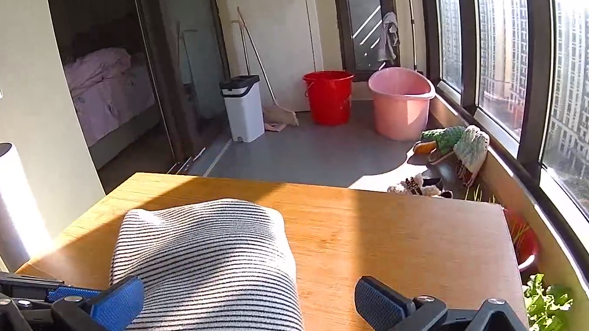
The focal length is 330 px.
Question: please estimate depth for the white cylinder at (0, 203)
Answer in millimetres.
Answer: Approximately 382 millimetres.

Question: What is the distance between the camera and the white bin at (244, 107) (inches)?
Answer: Approximately 73.4 inches.

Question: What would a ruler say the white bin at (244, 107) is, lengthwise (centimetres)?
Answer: Approximately 41.7 centimetres.

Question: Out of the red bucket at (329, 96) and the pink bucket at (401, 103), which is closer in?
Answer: The pink bucket.

